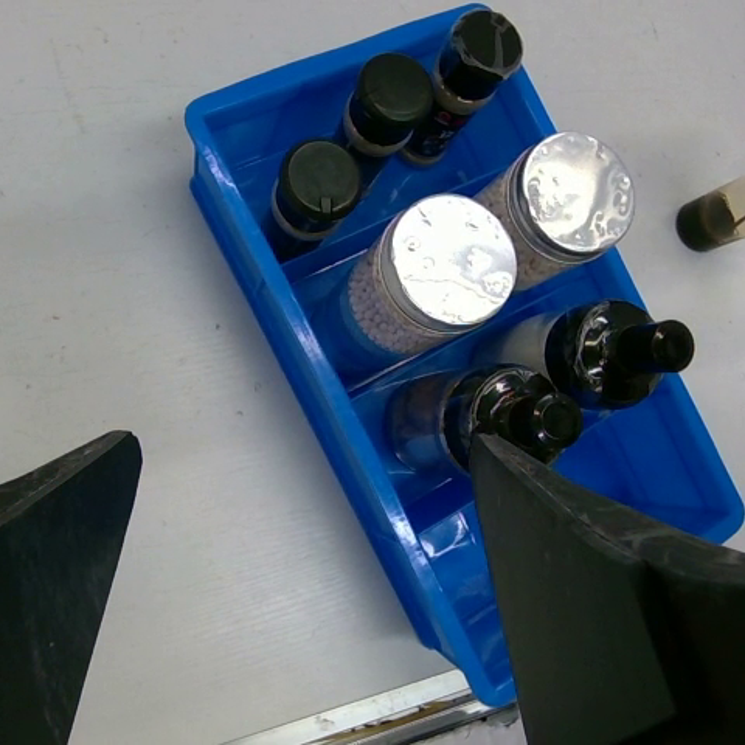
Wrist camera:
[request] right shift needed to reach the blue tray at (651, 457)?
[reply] yes
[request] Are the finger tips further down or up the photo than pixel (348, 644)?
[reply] up
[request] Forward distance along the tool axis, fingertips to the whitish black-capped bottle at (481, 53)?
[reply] ~0.252 m
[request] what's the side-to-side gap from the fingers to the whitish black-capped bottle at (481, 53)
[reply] 0.087 m to the right
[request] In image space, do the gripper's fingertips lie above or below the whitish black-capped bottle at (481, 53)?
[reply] below
